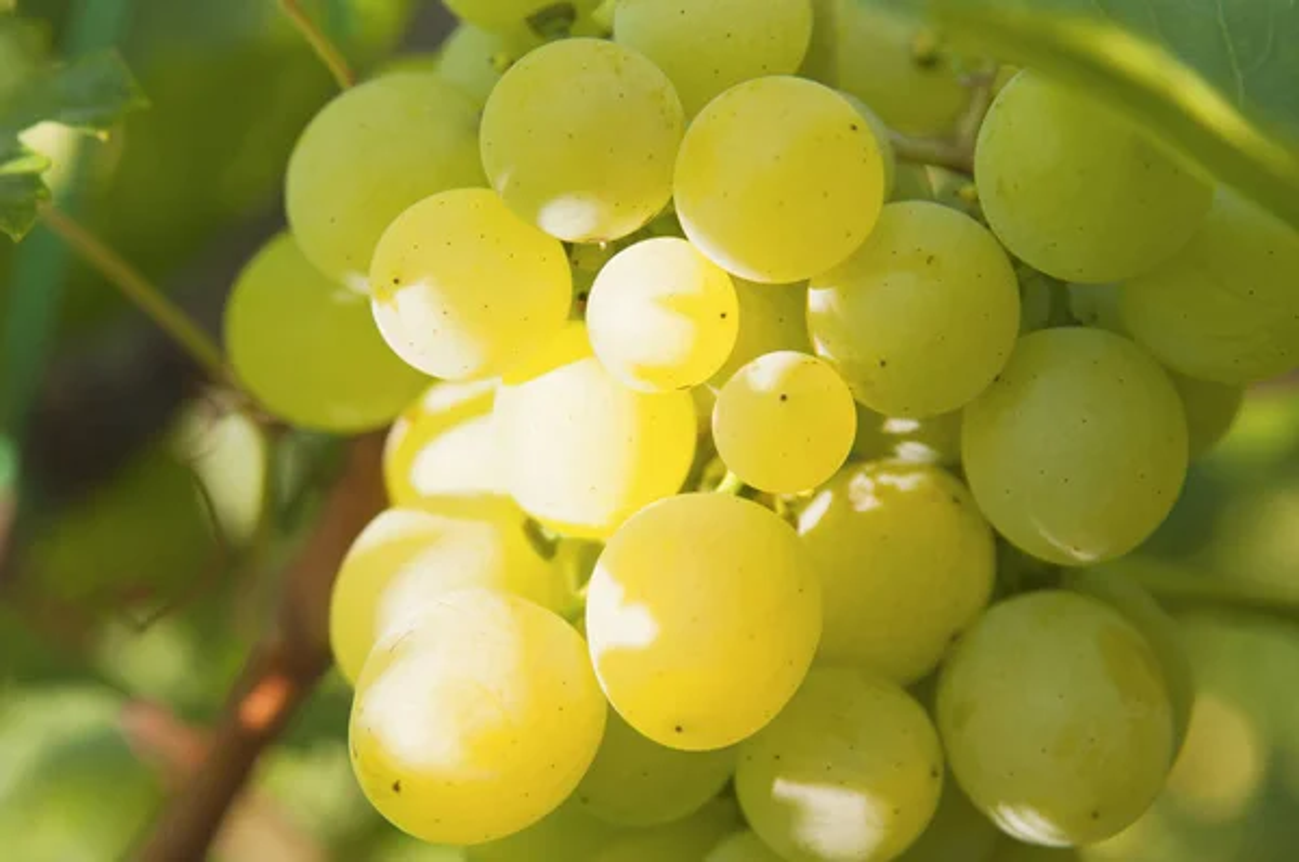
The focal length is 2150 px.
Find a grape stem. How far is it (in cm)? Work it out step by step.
Location: (137, 291)
Opposite edges: (44, 204), (228, 375)
Span in the image = √((228 − 44)² + (375 − 204)²) = 251 px
Physical span ≈ 2.1 cm
Distance from the camera = focal length × physical span ÷ span in the image = 2150 × 2.1 ÷ 251 = 18.0 cm
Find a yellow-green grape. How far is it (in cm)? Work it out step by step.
Location: (475, 717)
Opposite edges: (379, 813), (568, 624)
Span in the image = √((568 − 379)² + (813 − 624)²) = 267 px
Physical span ≈ 1.6 cm
Distance from the camera = focal length × physical span ÷ span in the image = 2150 × 1.6 ÷ 267 = 12.9 cm
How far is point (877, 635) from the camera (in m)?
0.14
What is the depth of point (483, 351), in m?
0.14
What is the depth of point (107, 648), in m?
0.23
